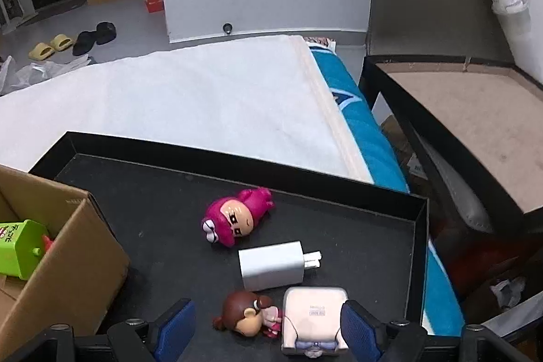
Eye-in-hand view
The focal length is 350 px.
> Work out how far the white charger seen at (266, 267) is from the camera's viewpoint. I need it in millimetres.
That's 250 mm.
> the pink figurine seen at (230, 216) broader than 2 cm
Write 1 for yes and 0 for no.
1
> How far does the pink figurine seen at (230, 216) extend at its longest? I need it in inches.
Probably 2.7 in.
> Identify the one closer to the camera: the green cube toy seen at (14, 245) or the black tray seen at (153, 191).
Closer: the green cube toy
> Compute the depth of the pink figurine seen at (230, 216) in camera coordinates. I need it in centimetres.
Its depth is about 28.1 cm.
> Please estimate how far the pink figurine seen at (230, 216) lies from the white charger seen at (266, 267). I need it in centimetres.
Estimated: 5.7 cm.
